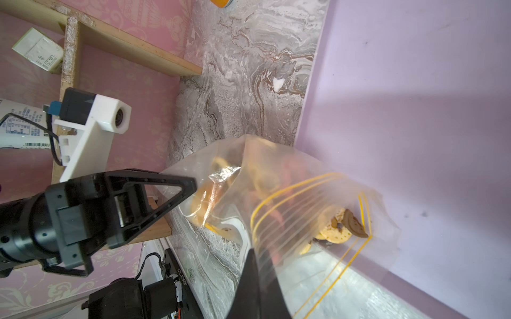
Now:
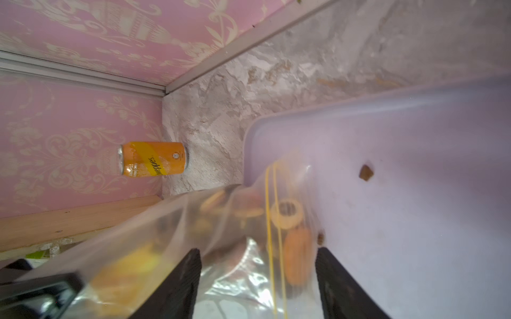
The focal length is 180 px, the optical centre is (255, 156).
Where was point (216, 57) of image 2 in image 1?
out of view
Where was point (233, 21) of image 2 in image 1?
out of view
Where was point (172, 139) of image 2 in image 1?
out of view
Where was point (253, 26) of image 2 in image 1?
out of view
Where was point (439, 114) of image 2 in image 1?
out of view
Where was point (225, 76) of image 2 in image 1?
out of view
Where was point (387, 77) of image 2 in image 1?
out of view
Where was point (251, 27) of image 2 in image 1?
out of view
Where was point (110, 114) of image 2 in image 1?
out of view
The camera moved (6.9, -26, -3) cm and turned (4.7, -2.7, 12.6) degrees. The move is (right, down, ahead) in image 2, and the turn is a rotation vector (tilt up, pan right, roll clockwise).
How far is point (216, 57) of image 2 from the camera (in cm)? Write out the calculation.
In image 1: out of view, so can't triangulate
Estimated depth ~ 31.2 cm
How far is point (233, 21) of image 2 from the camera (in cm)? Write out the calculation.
In image 1: out of view, so can't triangulate
Estimated depth ~ 24.1 cm
